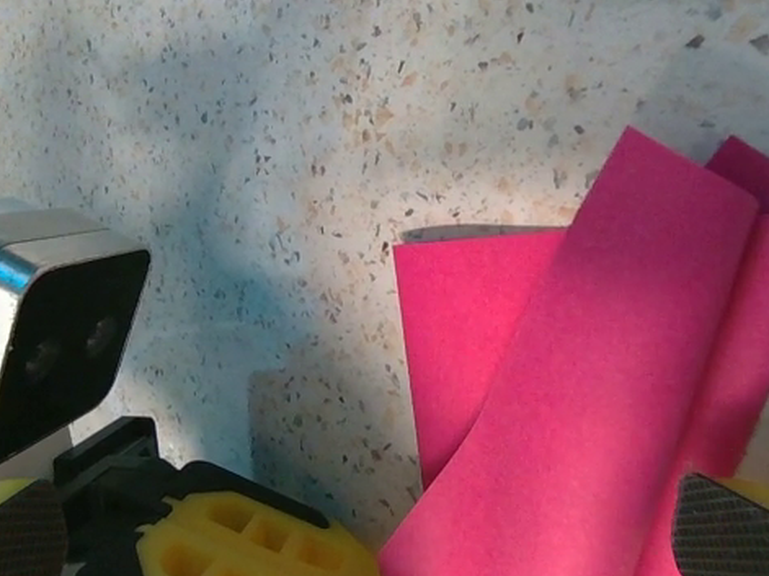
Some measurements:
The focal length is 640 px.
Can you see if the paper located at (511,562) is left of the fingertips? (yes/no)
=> No
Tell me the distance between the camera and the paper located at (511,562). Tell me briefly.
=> Roughly 11.3 cm from the viewpoint.
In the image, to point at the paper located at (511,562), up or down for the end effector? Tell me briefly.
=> Looks like down.
